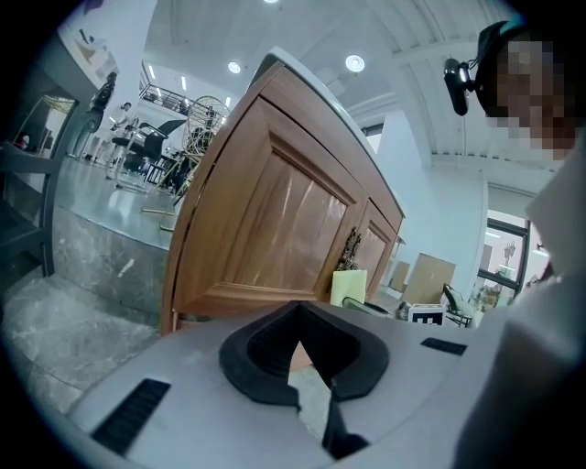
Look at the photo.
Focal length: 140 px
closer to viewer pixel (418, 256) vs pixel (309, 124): pixel (309, 124)
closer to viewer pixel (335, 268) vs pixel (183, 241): pixel (183, 241)
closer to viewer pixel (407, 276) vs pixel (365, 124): pixel (407, 276)
